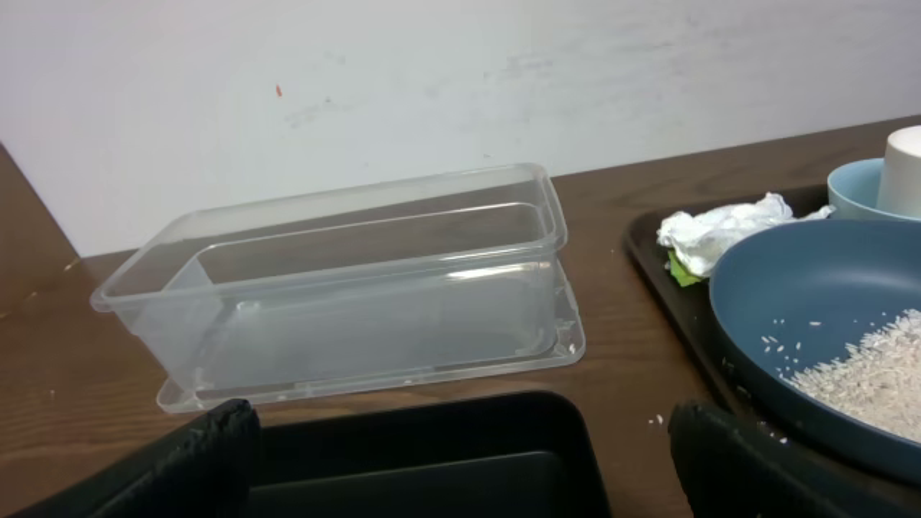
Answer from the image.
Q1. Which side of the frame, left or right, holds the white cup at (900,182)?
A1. right

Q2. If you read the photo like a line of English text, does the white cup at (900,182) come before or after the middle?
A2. after

